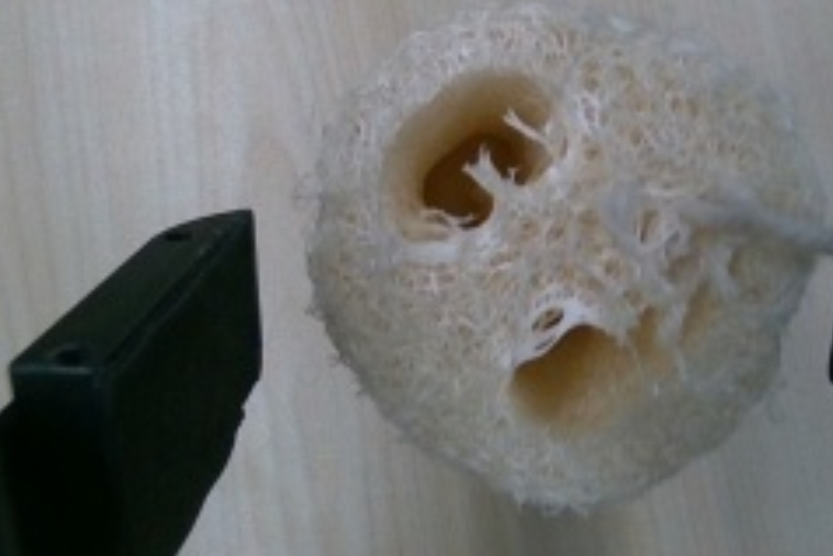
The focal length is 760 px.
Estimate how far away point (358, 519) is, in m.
0.164
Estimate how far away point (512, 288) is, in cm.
9.3
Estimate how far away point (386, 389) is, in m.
0.096
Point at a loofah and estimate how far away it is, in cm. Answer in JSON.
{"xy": [568, 239], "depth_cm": 9.2}
